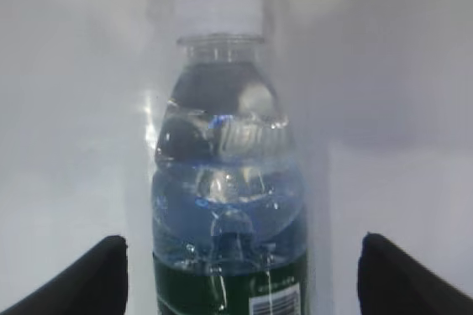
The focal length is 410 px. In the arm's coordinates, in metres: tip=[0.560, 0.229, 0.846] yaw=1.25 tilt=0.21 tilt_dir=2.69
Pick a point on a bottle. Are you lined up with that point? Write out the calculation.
Bottle: pixel (228, 193)
Going straight down, the gripper lands at: (240, 234)
Gap right in the picture ≈ -0.004 m
Gap up in the picture ≈ 0.013 m
Picture right, in the arm's axes = (cos(yaw), sin(yaw)) = (cos(1.25), sin(1.25)) = (0.315, 0.949)
Picture up, in the arm's axes = (-sin(yaw), cos(yaw)) = (-0.949, 0.315)
Move = gap right * picture right + gap up * picture up = -0.004 * (0.315, 0.949) + 0.013 * (-0.949, 0.315) = (-0.014, 0.000) m
New position = tip + move = (0.560, 0.229) + (-0.014, 0.000) = (0.546, 0.229) m
Length of the move = sqrt((-0.014)^2 + 0.000^2) = 0.014 m
Lined up (within 0.02 m)? 0.014 < 0.02, so yes
